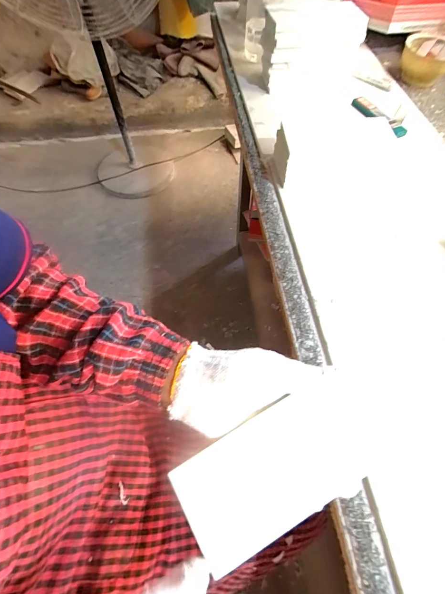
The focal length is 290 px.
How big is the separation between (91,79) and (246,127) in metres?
2.020

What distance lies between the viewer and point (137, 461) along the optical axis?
1.090 ft

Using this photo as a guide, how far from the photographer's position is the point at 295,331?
0.322 m

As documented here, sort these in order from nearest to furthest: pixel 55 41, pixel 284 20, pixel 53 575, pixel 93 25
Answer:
pixel 53 575
pixel 284 20
pixel 93 25
pixel 55 41

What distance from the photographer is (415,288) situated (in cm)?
33.4

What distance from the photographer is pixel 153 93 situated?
195.7 cm

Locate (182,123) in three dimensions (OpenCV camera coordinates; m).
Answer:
(-0.278, -1.234, 2.078)

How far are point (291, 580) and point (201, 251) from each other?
1226mm

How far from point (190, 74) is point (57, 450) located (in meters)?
2.370

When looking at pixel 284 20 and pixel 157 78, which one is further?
pixel 157 78

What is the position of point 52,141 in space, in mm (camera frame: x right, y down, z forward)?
(-1186, -1087, 2074)

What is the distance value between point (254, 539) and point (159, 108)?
233.8cm

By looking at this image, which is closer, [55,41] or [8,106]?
[55,41]

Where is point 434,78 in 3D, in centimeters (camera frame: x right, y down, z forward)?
(40.9, -41.8, 54.6)

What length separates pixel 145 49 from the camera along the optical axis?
6.473 ft

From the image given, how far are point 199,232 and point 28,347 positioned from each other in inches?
50.29

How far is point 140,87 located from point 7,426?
2.377m

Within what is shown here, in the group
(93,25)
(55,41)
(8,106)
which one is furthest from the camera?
(8,106)

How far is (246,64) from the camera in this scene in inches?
23.31

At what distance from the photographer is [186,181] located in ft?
5.243

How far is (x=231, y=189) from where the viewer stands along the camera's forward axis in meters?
1.552

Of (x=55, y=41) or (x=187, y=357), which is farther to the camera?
(x=55, y=41)

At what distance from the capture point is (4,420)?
0.634 feet
